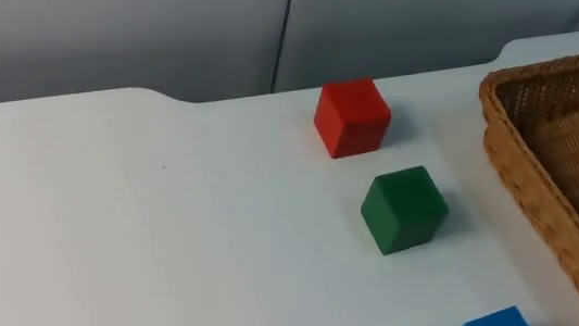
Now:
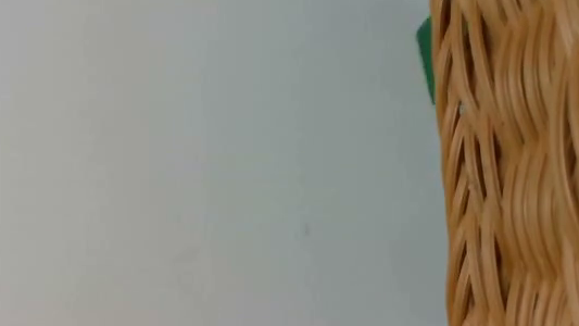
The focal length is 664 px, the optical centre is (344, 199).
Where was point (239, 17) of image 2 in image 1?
[254, 229]
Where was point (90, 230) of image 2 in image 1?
out of view
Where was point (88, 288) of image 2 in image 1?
out of view
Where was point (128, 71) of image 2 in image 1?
[191, 282]
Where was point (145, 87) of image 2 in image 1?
[204, 289]
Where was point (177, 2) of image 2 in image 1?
[212, 230]
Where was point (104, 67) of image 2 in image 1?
[176, 284]
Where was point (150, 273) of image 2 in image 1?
out of view
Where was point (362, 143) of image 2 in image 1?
[357, 289]
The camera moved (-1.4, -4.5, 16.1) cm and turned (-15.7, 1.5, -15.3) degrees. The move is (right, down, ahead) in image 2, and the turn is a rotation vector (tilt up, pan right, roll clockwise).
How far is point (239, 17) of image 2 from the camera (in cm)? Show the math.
In image 1: (254, 229)
Lens distortion: small
Without the rotation = (254, 229) rotated by (15.7, -1.5, 15.3) degrees = (253, 18)
Shift in x = 253 − 239 = 14 px
Pixels from centre = 253 − 344 = -91 px
Depth = (focal length × move right − pixels from centre × move ahead) / shift = (664 × (-1.4) − (-91) × 16.1) / 14 = (-929.6 − (-1465.1)) / 14 = 535.5 / 14 = 38.2 cm
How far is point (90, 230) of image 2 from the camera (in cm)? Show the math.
In image 1: out of view, so can't triangulate
Depth by eye ≈ 32.1 cm
